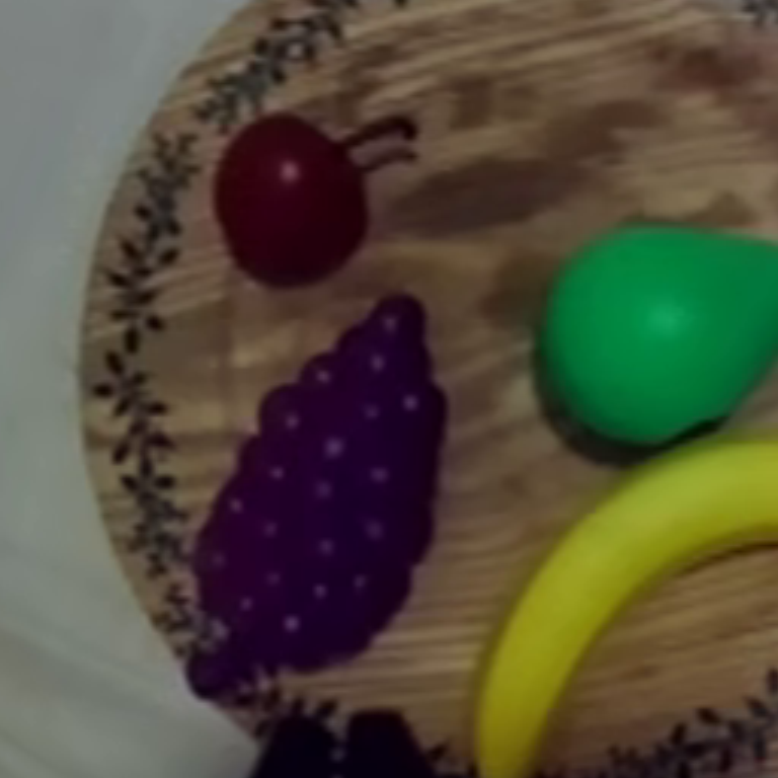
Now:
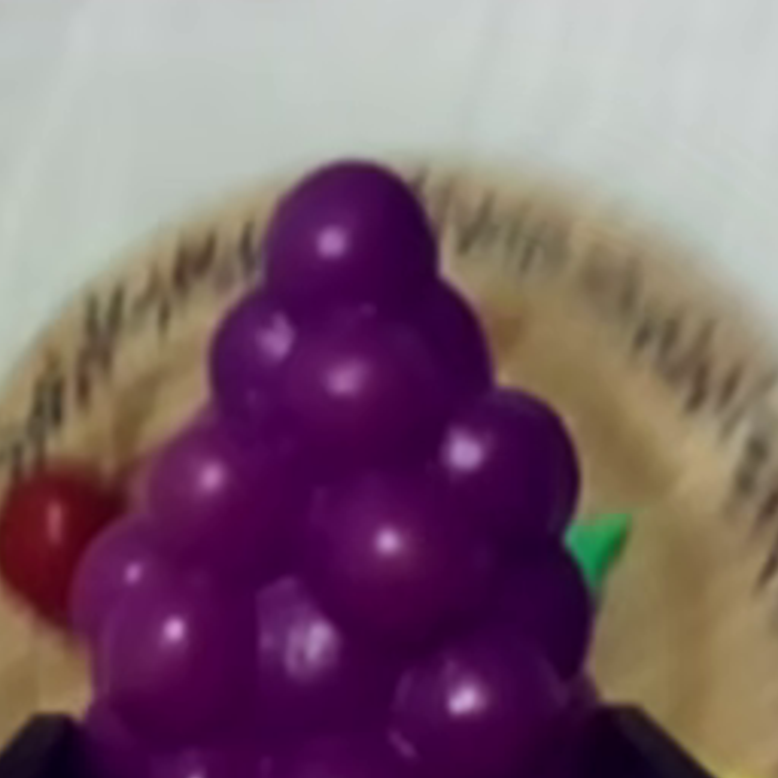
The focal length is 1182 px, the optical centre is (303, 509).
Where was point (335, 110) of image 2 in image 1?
out of view
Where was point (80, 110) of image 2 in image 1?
out of view
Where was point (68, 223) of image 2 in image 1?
out of view
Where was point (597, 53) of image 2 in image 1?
out of view
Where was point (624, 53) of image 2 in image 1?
out of view
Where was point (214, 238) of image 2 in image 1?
out of view
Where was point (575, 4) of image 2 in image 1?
out of view
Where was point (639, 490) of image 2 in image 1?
out of view
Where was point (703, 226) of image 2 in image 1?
out of view
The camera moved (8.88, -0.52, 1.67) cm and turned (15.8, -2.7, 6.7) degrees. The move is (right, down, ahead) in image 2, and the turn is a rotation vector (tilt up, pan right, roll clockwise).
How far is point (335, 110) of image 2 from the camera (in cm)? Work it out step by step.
Match in image 1: out of view, so can't triangulate
Depth ~ 42.4 cm
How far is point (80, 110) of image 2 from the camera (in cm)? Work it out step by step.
Match in image 1: out of view, so can't triangulate
Depth ~ 47.0 cm
